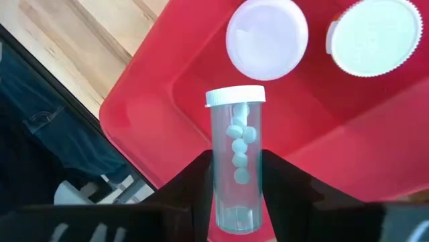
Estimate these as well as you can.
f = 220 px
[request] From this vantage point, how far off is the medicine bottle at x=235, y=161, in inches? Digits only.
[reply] 3.6
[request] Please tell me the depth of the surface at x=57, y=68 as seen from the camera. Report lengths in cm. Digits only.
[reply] 24.1
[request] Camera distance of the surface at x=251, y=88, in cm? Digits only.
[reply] 9.1
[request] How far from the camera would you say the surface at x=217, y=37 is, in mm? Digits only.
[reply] 162
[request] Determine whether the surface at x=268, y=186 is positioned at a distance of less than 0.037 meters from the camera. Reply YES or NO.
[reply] NO
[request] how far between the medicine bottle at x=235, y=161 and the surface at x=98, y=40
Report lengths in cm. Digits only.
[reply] 19.2
